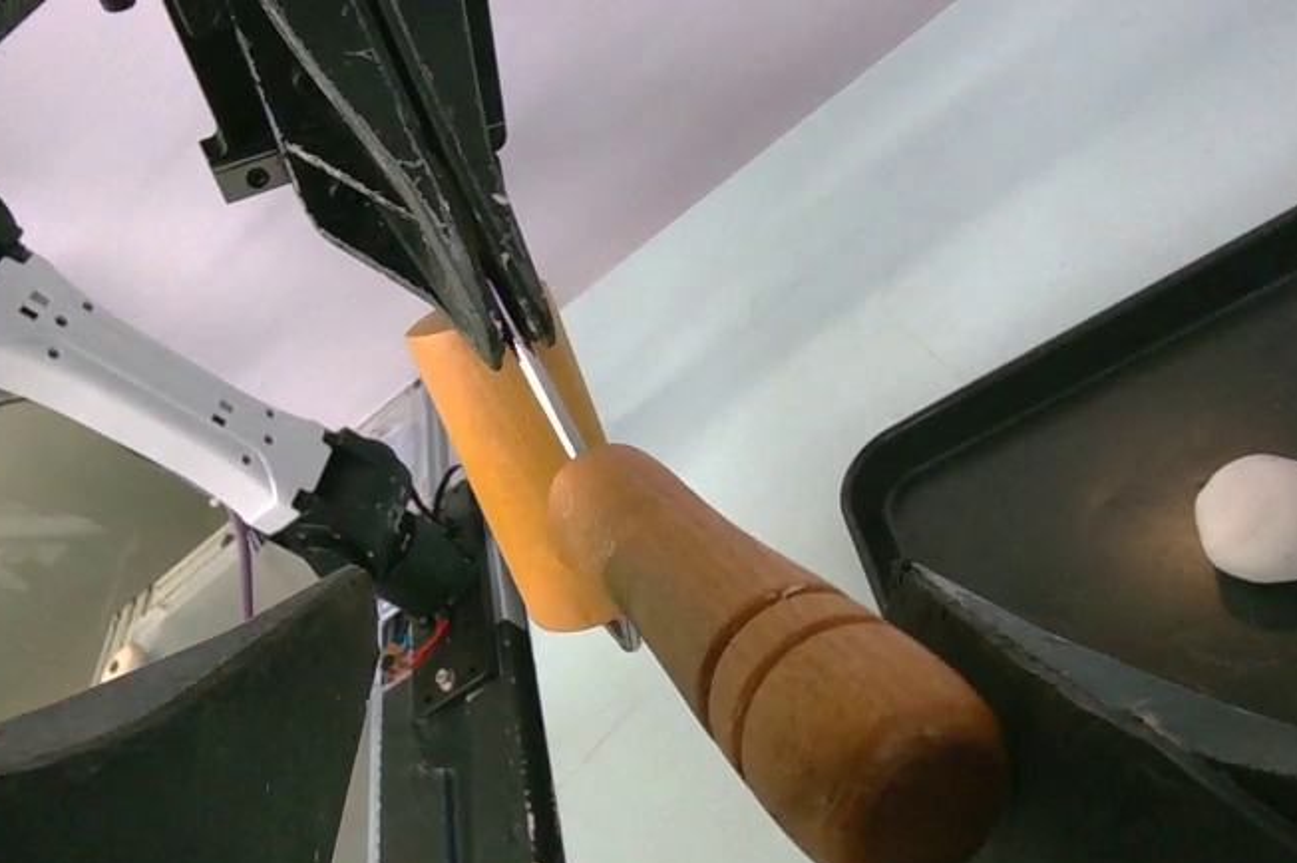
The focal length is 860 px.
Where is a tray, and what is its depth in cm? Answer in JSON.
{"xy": [1292, 348], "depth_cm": 36.9}
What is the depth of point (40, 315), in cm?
43.8
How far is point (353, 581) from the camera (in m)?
0.134
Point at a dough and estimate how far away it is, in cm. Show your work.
Position in the image: (1274, 517)
Edge pixels: (1252, 456), (1293, 579)
Apparent size = sqrt((1293 - 1252)**2 + (579 - 456)**2) = 130 px
Physical size ~ 4.7 cm
Depth = focal length * physical size / apparent size = 860 * 4.7 / 130 = 31.1 cm
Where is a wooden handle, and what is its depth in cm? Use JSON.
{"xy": [852, 726], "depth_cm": 8.7}
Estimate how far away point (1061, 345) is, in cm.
41.5
